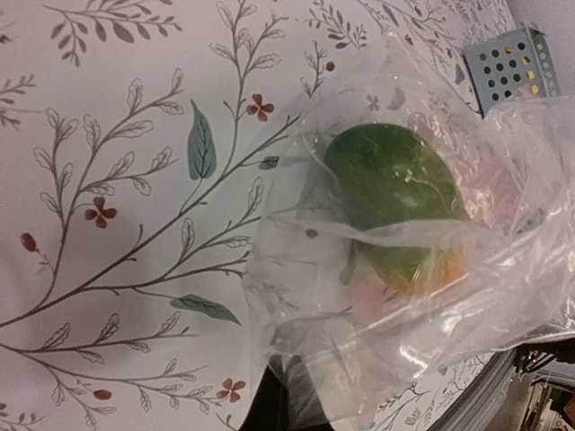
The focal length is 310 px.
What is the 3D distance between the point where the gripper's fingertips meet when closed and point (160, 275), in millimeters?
64

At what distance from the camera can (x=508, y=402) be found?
1.362 feet

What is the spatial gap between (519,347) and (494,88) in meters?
0.450

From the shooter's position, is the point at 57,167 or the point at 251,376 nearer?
the point at 57,167

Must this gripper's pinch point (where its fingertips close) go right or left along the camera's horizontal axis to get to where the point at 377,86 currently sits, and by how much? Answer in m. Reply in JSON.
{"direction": "right", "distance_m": 0.062}

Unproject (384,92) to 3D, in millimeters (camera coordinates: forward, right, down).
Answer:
(191, 67, -81)

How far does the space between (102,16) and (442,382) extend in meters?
0.377

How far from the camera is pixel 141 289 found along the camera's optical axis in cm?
11.4

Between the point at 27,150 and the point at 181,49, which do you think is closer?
the point at 27,150

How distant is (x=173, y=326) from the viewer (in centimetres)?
12.0

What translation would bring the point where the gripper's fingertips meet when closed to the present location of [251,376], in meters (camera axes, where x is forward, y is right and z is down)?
(0.046, -0.017, 0.031)

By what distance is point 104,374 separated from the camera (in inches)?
4.03

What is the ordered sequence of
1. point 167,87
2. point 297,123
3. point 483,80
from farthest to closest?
1. point 483,80
2. point 297,123
3. point 167,87

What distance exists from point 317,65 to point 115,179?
0.123m

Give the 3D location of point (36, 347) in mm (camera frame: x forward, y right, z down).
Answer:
(88, -101, 55)

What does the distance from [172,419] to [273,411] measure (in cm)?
9.1

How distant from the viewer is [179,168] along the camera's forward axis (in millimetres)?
123

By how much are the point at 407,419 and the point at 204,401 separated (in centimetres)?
19.7

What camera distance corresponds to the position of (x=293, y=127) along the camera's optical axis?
0.153 meters

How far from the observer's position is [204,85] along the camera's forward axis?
0.128 metres

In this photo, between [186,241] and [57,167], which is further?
[186,241]

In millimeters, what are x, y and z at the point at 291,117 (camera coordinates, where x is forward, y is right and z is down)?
(152, 3, -48)

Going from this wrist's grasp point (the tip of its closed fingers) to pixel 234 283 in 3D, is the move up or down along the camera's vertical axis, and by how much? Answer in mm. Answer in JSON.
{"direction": "up", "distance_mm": 20}

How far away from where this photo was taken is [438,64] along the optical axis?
9.32 inches

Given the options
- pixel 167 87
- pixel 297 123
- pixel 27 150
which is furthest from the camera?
pixel 297 123

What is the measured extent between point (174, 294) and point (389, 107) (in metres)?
0.174

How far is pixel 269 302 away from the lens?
130mm
